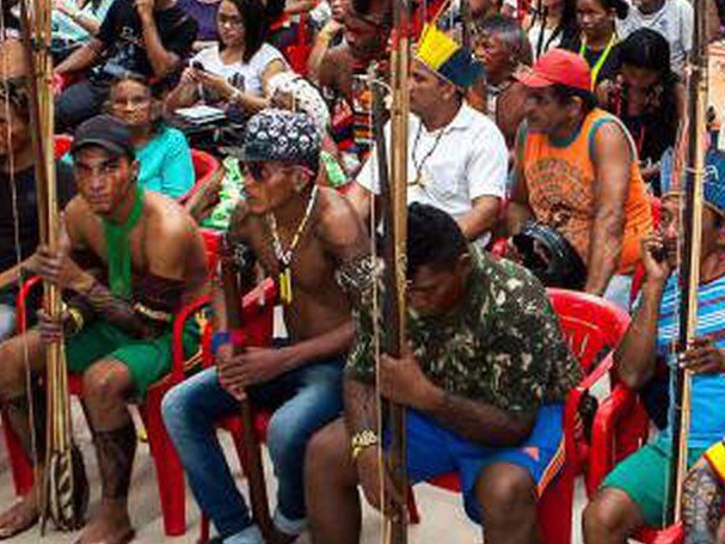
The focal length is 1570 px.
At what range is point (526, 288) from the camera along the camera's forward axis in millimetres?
3299

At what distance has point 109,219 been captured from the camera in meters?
4.21

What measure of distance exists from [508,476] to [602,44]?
3057mm

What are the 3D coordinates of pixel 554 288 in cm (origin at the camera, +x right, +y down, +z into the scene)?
(50, 5, 412)

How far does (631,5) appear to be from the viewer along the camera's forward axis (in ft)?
22.4

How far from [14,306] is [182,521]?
2.66 feet

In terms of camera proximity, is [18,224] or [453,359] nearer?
[453,359]

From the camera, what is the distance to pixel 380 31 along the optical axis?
17.4ft

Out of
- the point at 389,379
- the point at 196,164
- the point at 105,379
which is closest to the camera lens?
the point at 389,379

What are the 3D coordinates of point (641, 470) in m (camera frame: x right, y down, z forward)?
(0.57, 0.41, 3.18)

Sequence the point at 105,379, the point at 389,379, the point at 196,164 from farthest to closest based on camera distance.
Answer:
the point at 196,164
the point at 105,379
the point at 389,379

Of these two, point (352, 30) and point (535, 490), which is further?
point (352, 30)

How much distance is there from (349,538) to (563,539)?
46 cm

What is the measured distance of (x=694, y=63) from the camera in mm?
2470

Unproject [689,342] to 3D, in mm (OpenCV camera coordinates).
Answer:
(556, 123, 2654)

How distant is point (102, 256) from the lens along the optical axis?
14.0ft

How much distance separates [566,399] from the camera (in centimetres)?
338

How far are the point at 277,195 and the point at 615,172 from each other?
3.40ft

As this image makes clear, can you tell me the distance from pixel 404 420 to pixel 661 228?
106cm

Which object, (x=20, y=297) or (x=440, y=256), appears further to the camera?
(x=20, y=297)

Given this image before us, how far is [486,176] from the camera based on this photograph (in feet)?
14.4

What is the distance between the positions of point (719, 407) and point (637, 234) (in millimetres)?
1106

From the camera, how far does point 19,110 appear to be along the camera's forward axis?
183 inches
